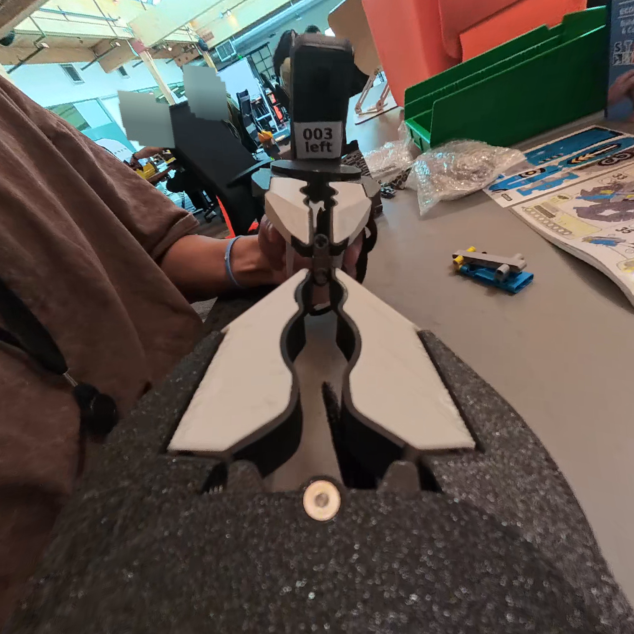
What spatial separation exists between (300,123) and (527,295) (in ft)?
0.755

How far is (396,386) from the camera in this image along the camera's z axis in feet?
0.253

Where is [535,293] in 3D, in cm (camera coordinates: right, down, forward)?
(17.8, -2.0, 24.5)

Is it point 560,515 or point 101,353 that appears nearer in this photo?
point 560,515

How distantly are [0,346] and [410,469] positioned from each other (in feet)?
1.001

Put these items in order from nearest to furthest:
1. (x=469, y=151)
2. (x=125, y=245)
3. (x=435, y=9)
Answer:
1. (x=125, y=245)
2. (x=469, y=151)
3. (x=435, y=9)

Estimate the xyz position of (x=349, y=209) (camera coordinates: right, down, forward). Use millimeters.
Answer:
(18, -60, 166)

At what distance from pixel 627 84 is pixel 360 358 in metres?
0.525

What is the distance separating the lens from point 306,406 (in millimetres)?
260

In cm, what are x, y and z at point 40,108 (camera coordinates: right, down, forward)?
(-29.8, -22.6, 33.1)

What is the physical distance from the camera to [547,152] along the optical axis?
1.284 ft

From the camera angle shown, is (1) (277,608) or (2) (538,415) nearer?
(1) (277,608)

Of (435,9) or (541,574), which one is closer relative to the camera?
(541,574)

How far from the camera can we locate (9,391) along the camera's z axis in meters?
0.230

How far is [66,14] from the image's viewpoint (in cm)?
441.0

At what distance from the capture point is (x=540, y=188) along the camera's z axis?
0.341m

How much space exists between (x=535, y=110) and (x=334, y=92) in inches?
14.81

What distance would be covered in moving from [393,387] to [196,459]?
0.046 metres

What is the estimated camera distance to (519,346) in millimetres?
219

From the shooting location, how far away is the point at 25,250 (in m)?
0.259

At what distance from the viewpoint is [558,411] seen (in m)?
0.181

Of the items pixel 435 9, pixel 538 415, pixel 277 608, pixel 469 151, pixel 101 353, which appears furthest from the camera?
pixel 435 9

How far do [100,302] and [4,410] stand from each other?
0.362 feet
